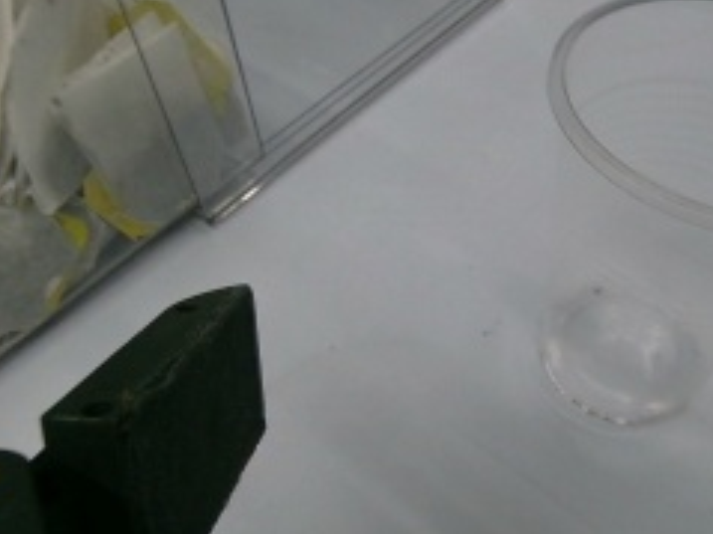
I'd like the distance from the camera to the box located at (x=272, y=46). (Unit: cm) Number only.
28.8
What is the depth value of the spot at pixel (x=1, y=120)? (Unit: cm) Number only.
18.1
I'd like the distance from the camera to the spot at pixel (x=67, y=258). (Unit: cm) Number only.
20.2
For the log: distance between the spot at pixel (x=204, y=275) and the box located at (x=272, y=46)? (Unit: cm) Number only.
11.8
